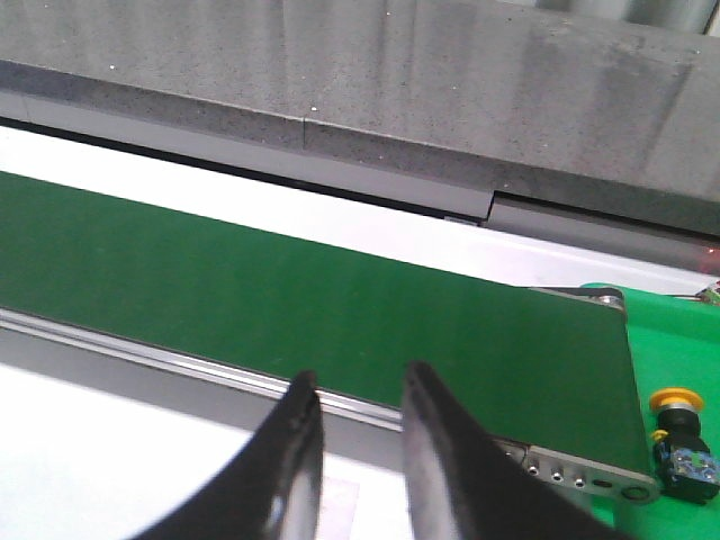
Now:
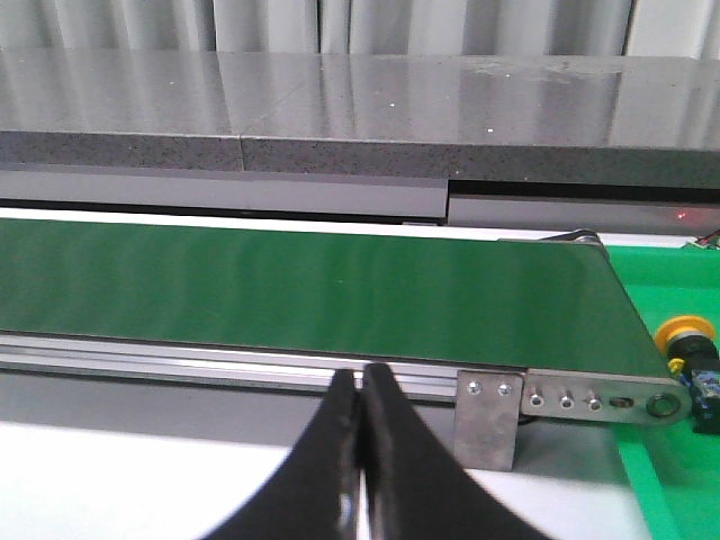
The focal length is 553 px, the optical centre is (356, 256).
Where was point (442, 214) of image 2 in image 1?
[484, 215]
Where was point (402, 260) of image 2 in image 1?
[440, 300]
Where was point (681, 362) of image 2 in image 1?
[664, 434]
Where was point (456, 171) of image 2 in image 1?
[504, 184]
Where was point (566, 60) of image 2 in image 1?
[643, 33]
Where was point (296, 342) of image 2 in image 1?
[342, 384]
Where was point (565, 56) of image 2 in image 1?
[643, 26]
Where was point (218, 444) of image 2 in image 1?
hidden
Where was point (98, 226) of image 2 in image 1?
[172, 215]
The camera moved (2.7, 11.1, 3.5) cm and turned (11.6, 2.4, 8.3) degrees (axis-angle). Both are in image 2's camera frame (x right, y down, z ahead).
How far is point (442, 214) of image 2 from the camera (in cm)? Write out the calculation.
In image 1: (484, 215)
Lens distortion: small
Corrected for the turn = (484, 215) rotated by (-11.6, -2.4, -8.3) degrees = (461, 311)
Shift in y = 311 − 214 = 97 px
Pixels from centre = 311 − 256 = 55 px
Depth = (focal length × move down − pixels from centre × move ahead) / shift = (553 × 11.1 − 55 × 3.5) / 97 = (6138.3 − 192.5) / 97 = 5945.8 / 97 = 61.3 cm
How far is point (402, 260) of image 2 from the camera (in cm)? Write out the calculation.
In image 1: (440, 300)
Lens distortion: small
Corrected for the turn = (440, 300) rotated by (-11.6, -2.4, -8.3) degrees = (433, 404)
Shift in y = 404 − 260 = 144 px
Pixels from centre = 404 − 256 = 148 px
Depth = (focal length × move down − pixels from centre × move ahead) / shift = (553 × 11.1 − 148 × 3.5) / 144 = (6138.3 − 518) / 144 = 5620.3 / 144 = 39.0 cm
